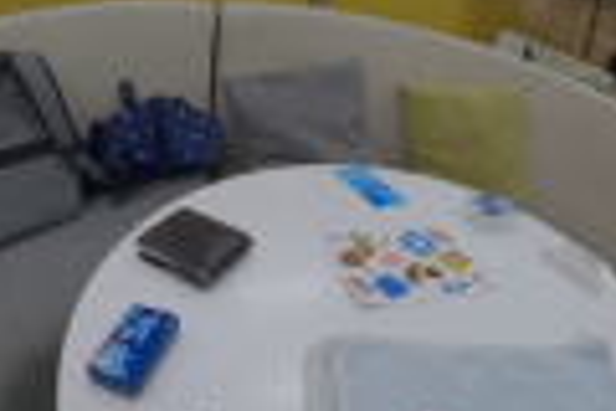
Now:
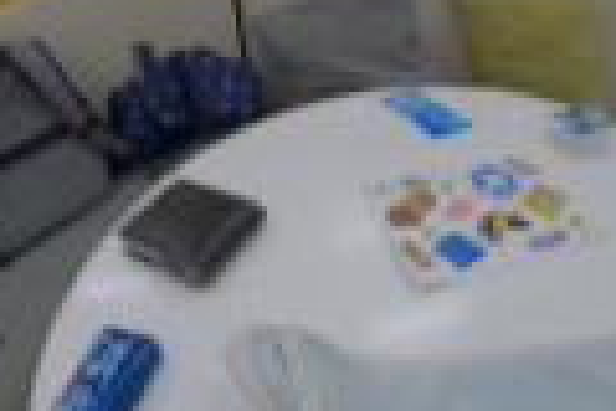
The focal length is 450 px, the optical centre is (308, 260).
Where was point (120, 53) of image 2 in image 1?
[106, 87]
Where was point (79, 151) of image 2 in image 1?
[59, 169]
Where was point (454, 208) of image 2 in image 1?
[387, 258]
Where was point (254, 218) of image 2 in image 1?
[244, 245]
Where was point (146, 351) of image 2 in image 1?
[170, 326]
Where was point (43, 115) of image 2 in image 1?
[34, 128]
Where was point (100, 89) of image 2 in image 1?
[85, 116]
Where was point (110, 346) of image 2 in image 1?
[140, 319]
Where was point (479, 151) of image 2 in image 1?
[409, 220]
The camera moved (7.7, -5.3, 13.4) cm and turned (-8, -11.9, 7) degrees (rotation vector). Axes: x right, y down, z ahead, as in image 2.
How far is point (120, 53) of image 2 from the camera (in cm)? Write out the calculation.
Match in image 1: (106, 87)
Lens distortion: too large to triangulate
Estimated depth ≈ 96.4 cm
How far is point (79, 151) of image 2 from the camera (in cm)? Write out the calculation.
Match in image 1: (59, 169)
Lens distortion: too large to triangulate
Estimated depth ≈ 85.4 cm
